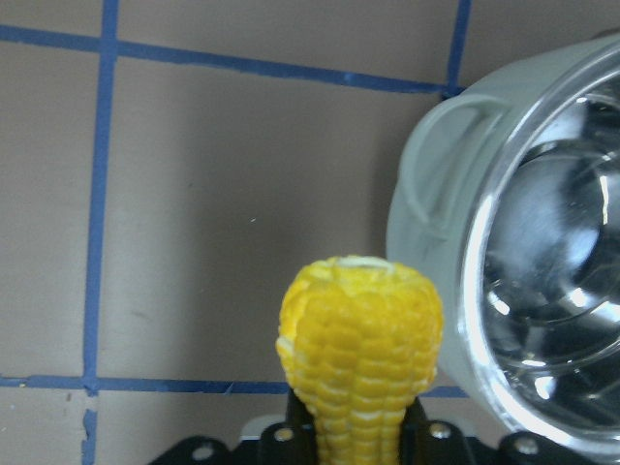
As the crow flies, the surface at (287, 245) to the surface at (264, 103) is 10.7 cm.
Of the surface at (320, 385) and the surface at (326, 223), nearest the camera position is the surface at (320, 385).
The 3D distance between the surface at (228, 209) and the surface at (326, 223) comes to 7.5 cm.
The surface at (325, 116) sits 33.3 cm from the camera.
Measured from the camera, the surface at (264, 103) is 32.6 cm away.
